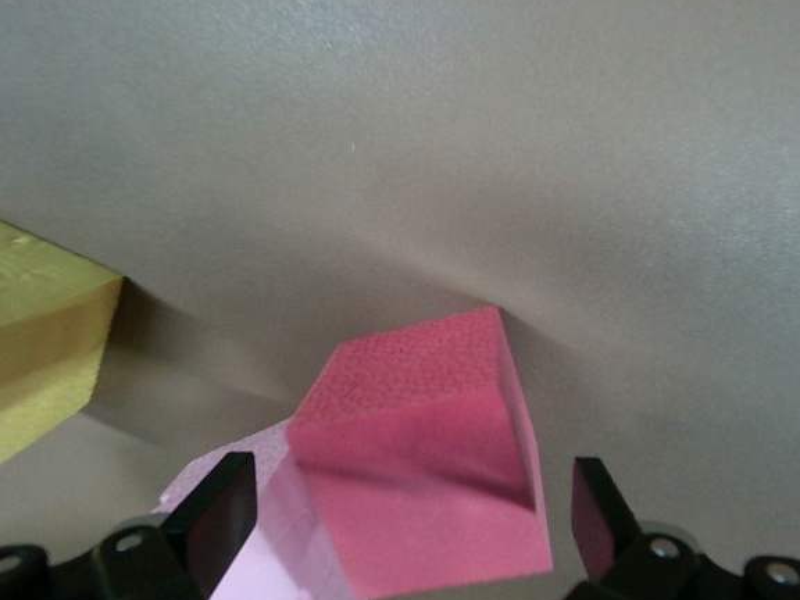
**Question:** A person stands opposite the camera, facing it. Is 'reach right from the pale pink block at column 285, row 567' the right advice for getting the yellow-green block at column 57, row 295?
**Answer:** yes

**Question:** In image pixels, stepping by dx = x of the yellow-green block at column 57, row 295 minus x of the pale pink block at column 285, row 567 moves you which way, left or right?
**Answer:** left

